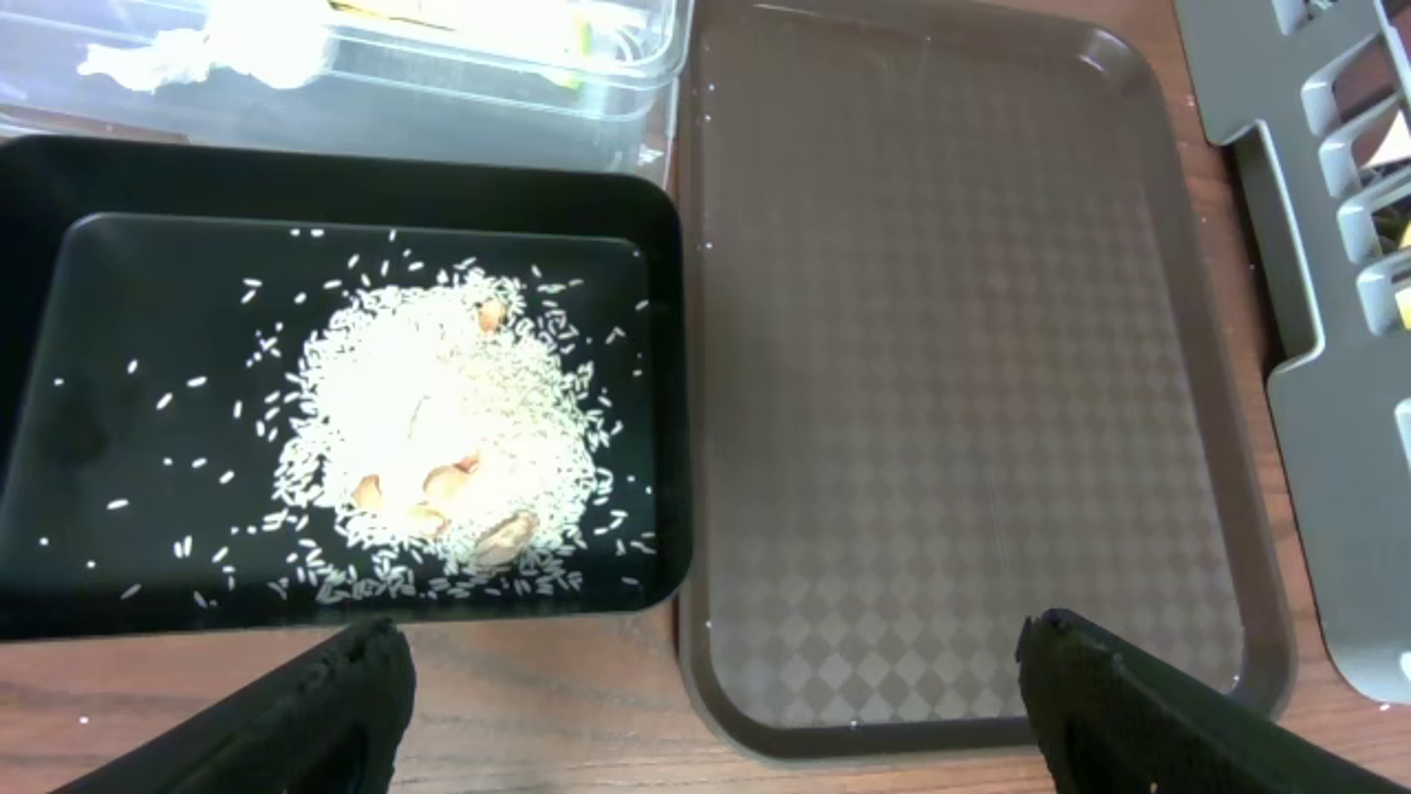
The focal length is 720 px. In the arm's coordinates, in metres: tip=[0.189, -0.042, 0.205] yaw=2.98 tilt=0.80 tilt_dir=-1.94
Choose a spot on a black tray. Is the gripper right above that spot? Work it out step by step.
Black tray: at (144, 223)
Where the gripper would land: (598, 639)
Gap right in the picture ≈ -0.206 m
Gap up in the picture ≈ 0.169 m
Picture right, in the arm's axes = (cos(yaw), sin(yaw)) = (cos(2.98), sin(2.98)) = (-0.987, 0.161)
Picture up, in the arm's axes = (-sin(yaw), cos(yaw)) = (-0.161, -0.987)
Move = gap right · picture right + gap up · picture up = -0.206 · (-0.987, 0.161) + 0.169 · (-0.161, -0.987) = (0.176, -0.200) m
New position = tip + move = (0.189, -0.042) + (0.176, -0.200) = (0.365, -0.242) m
Distance to move = √(0.176² + (-0.200)²) = 0.266 m
Lined up (within 0.02 m)? 0.266 ≥ 0.02, so no
